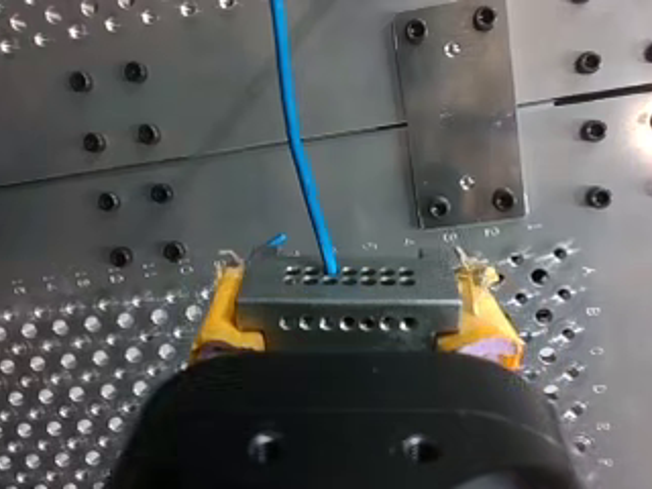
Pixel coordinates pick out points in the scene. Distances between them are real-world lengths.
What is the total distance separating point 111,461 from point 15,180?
0.553 feet

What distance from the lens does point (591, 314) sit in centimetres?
29.3

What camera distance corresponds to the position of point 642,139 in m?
0.274

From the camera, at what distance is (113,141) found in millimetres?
323

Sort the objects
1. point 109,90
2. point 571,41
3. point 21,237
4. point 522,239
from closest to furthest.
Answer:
point 571,41
point 522,239
point 109,90
point 21,237

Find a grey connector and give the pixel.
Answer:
(349, 296)

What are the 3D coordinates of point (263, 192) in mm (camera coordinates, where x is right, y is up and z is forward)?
(-32, 27, 313)

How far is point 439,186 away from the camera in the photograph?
0.957 feet

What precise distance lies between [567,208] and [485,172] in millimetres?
43

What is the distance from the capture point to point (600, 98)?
0.276 m

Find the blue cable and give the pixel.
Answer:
[294,131]

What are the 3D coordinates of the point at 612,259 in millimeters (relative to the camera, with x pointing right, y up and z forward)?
(136, -7, 287)

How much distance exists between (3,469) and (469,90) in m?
0.349

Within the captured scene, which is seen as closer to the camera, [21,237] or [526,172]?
[526,172]

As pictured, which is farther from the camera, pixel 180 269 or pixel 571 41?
pixel 180 269

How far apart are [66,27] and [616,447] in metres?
0.350

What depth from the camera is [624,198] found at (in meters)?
0.281

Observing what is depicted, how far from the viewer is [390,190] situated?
30.1 centimetres

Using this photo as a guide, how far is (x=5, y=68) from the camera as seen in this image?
0.326 metres
